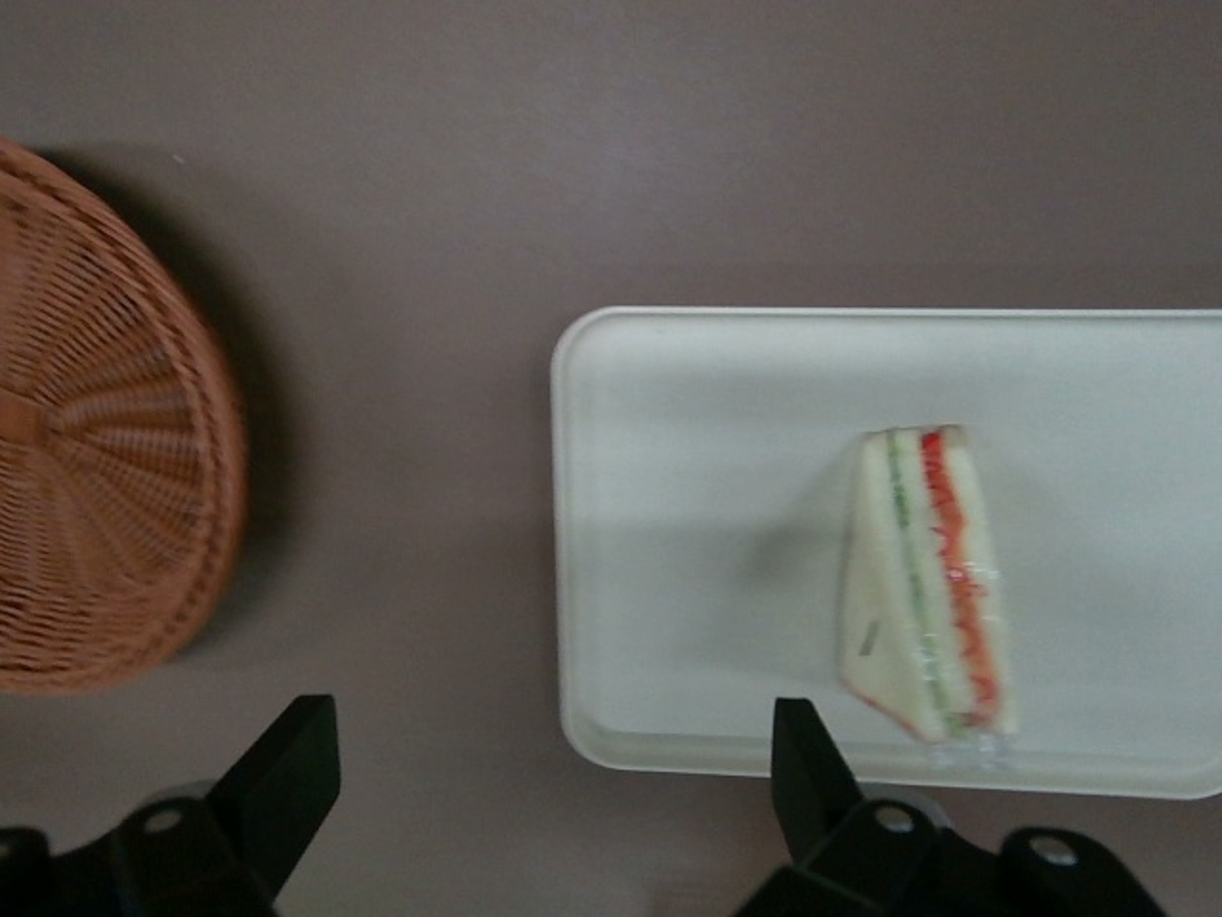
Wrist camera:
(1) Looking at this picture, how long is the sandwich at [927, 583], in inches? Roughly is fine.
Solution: Approximately 6 in
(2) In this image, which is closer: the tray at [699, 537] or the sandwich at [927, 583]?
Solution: The sandwich
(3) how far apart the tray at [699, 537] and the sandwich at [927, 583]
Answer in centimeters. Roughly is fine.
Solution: Approximately 12 cm
